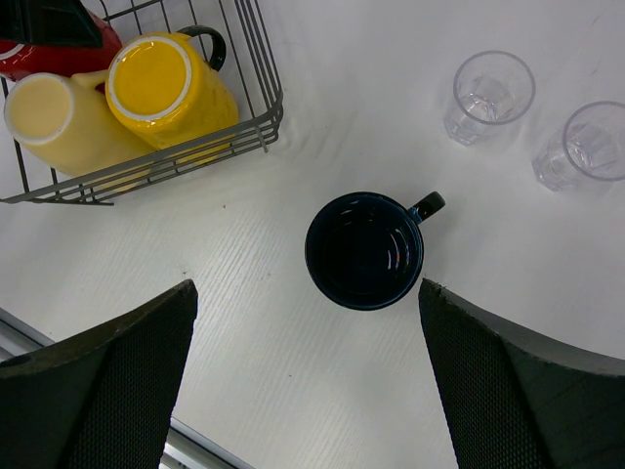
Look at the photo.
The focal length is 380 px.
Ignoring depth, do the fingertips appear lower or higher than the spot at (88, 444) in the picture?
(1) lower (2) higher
2
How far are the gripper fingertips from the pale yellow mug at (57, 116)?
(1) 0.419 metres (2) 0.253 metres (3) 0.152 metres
2
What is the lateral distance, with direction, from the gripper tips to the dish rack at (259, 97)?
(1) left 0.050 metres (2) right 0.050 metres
1
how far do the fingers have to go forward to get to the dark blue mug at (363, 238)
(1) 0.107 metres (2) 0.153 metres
2
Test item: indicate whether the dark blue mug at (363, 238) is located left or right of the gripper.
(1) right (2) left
1
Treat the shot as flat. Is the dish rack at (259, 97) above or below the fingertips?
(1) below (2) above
2
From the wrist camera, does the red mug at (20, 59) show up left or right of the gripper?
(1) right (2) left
2
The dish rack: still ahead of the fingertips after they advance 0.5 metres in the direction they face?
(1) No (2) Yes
1
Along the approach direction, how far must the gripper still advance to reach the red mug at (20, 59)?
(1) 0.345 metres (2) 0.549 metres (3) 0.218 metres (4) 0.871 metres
3
